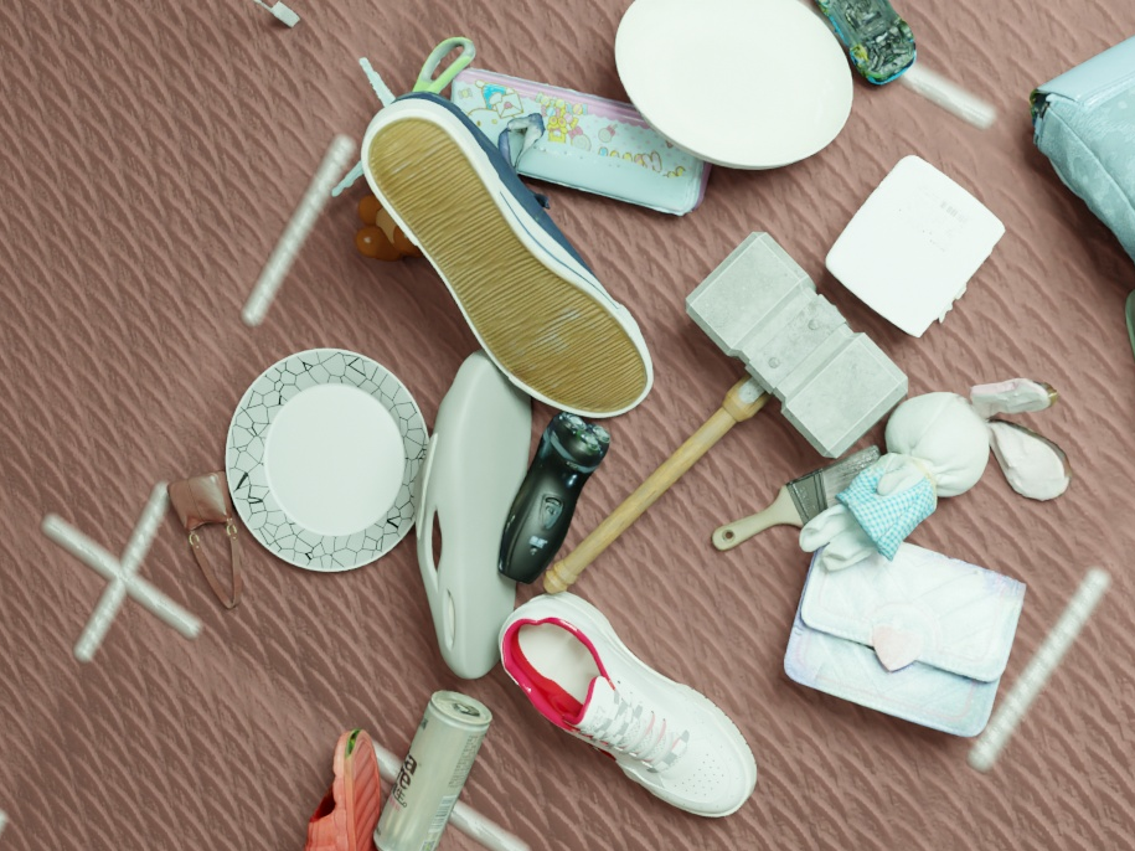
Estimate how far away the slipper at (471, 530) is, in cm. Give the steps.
Edge pixels: (486, 355), (454, 673)
True size across the view ≈ 25.8 cm
Size in pixels = sqrt((486 - 454)^2 + (673 - 355)^2) = 320 px
Focal length ≈ 1140 px
Distance = focal length * true size / size in pixels = 1140 * 25.8 / 320 = 91.9 cm
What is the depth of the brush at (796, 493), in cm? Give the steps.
Edge pixels: (719, 550), (878, 447)
True size across the view ≈ 15.0 cm
Size in pixels = sqrt((878 - 719)^2 + (550 - 447)^2) = 189 px
Distance = focal length * true size / size in pixels = 1140 * 15.0 / 189 = 90.5 cm
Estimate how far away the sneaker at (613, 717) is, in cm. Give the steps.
Edge pixels: (509, 616), (743, 804)
True size across the view ≈ 23.4 cm
Size in pixels = sqrt((743 - 509)^2 + (804 - 616)^2) = 300 px
Distance = focal length * true size / size in pixels = 1140 * 23.4 / 300 = 88.9 cm
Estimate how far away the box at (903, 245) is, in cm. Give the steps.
Edge pixels: (960, 185), (869, 307)
True size across the view ≈ 11.6 cm
Size in pixels = sqrt((960 - 869)^2 + (307 - 185)^2) = 152 px
Distance = focal length * true size / size in pixels = 1140 * 11.6 / 152 = 87.0 cm
